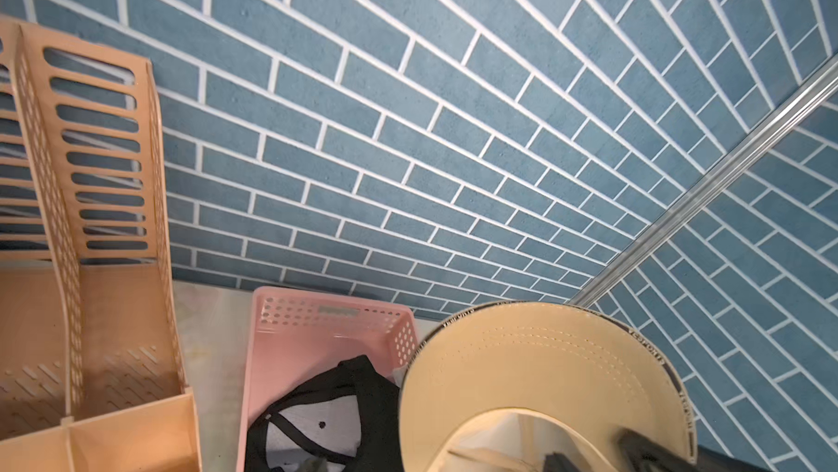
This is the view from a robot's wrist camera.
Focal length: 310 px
The lateral correction needed for the black cap at (337, 419) is to the left.
The distance between the camera and the black cap at (337, 419) comes out to forty-three centimetres.
